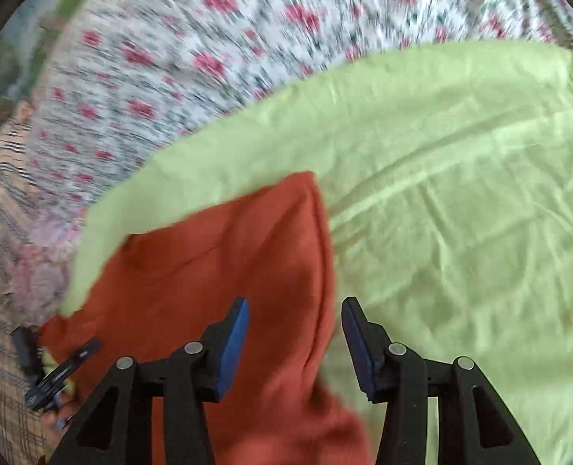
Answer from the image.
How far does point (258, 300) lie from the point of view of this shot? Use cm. 17.7 centimeters
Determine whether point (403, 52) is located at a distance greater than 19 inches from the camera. no
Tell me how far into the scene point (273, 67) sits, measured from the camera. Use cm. 26.6 centimeters
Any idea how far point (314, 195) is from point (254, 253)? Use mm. 68 millimeters
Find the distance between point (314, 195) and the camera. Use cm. 19.5 centimeters
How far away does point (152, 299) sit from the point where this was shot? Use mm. 236 millimeters
